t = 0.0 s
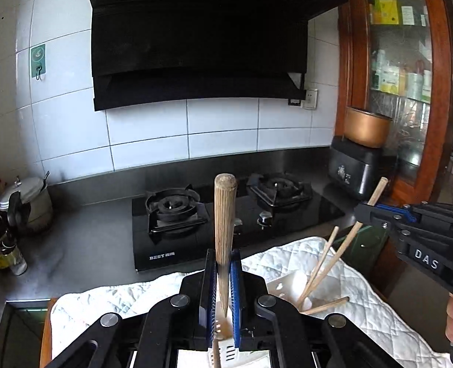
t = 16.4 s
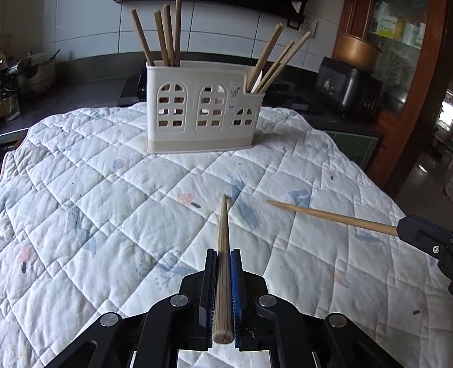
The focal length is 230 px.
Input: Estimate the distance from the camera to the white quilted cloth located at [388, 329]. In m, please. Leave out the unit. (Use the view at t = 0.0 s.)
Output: 0.316
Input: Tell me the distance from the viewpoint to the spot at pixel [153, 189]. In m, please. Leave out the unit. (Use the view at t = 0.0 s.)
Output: 0.947
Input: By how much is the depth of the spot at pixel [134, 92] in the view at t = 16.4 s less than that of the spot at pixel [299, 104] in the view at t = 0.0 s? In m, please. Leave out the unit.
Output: 0.375
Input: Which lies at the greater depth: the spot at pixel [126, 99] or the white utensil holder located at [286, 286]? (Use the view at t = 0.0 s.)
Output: spot at pixel [126, 99]
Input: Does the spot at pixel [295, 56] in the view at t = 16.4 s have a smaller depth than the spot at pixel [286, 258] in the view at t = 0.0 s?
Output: nope
